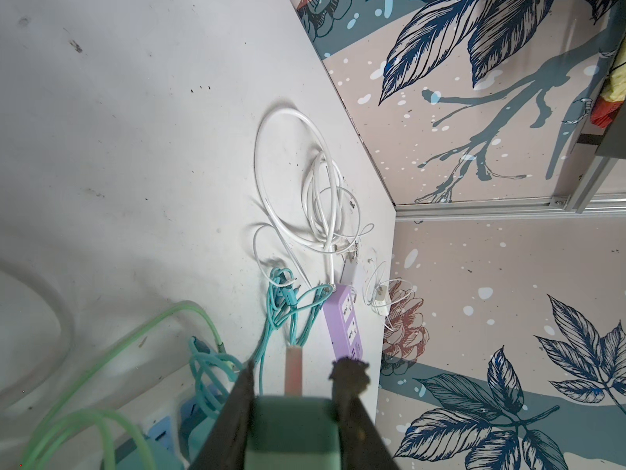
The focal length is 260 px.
What's the camera's distance to the spot at (172, 187)? A rough figure will do. Roughly 21 cm from the viewpoint.
Checking: how far is the spot at (535, 381) from my camera right now? A rough figure will do. About 64 cm.
Is the spot at (217, 448) nearer to the camera than the spot at (9, 134), or the other way round? The closer one is the spot at (217, 448).
From the viewpoint of this shot, is the spot at (43, 380) under 6.1 cm away? no
Farther one, the spot at (467, 136) or the spot at (54, 320)? I think the spot at (467, 136).
In three-dimensional space, how far apart are the spot at (172, 187) and the spot at (535, 381)? A rough figure will do. Looks like 82 cm.
Find the real distance, not the image one, between the spot at (9, 134) and the spot at (217, 448). A rough figure will do. Around 18 cm.
